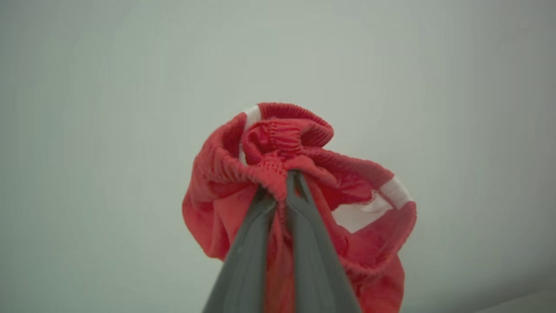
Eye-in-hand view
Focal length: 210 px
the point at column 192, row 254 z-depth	43.5 cm
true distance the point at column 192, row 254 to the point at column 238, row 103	32.2 cm
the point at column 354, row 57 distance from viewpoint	40.1 cm
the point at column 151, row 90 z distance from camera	39.7 cm
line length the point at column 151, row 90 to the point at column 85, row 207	27.3 cm
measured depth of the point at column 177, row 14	38.7 cm
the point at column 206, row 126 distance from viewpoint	40.5 cm
